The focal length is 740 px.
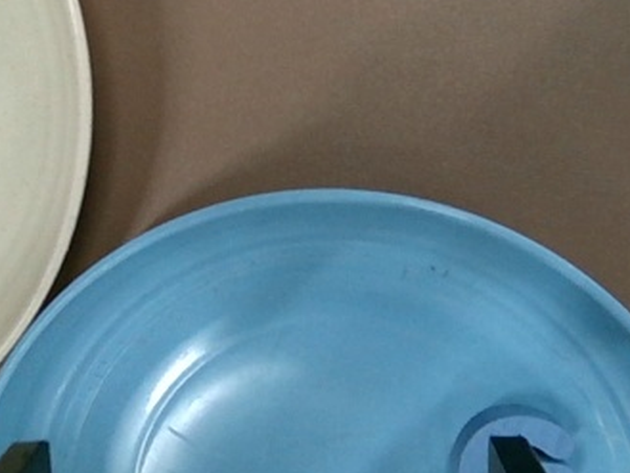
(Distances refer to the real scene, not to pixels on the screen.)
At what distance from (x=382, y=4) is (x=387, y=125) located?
0.105ft

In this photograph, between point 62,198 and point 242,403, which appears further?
point 242,403

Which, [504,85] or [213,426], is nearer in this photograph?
[504,85]

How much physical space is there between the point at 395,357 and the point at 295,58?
8.6 cm

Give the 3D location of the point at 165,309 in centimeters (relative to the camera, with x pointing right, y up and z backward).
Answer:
(-4.1, -1.9, -20.4)

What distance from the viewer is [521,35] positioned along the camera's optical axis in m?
0.191

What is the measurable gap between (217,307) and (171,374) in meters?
0.024

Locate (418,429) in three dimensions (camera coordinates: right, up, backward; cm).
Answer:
(2.9, -5.3, -20.9)

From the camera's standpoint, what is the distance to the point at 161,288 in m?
0.200

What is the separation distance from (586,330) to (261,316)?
0.279ft

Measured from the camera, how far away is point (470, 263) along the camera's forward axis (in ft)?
0.627

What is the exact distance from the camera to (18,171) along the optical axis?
20.5 centimetres

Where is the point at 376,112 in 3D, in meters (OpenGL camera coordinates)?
(0.017, 0.034, -0.198)

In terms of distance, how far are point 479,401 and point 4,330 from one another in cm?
12.7

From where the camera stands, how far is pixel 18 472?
0.137 m

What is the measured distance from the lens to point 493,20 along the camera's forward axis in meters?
0.191

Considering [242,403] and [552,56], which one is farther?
[242,403]

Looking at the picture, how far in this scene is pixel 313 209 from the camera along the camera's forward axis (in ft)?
0.592

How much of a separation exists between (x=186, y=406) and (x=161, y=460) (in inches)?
0.72

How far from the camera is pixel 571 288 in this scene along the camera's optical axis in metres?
0.177

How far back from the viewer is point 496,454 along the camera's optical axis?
14.1cm
